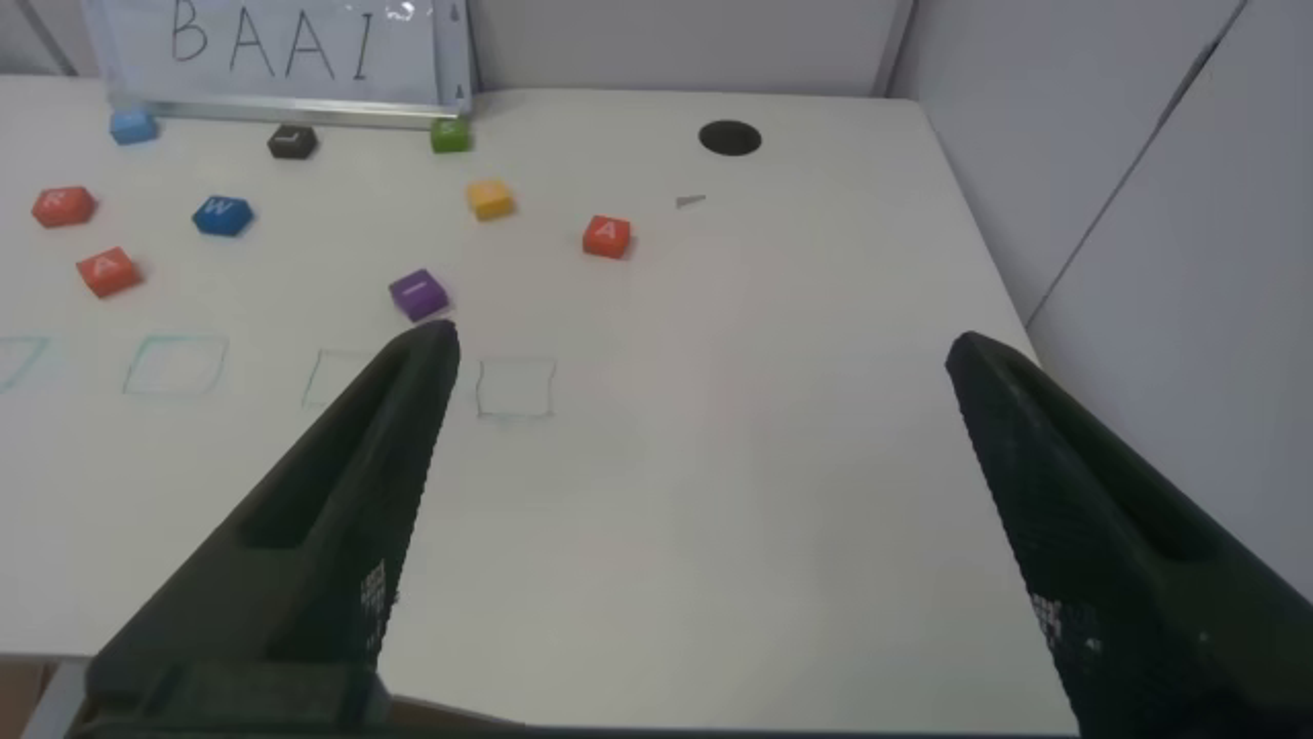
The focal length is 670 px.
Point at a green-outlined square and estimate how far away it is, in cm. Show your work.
Pixel: (175, 368)
Opposite edges: (130, 365), (222, 365)
Apparent size = 222 − 130 = 92 px
Actual size ≈ 6.1 cm
Distance = focal length × actual size / apparent size = 670 × 6.1 / 92 = 44.4 cm
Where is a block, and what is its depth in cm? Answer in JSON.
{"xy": [220, 218], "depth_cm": 51.4}
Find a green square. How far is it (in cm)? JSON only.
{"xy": [448, 132], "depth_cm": 58.8}
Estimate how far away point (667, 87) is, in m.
0.677
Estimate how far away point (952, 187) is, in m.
0.588
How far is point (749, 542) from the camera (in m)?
0.377
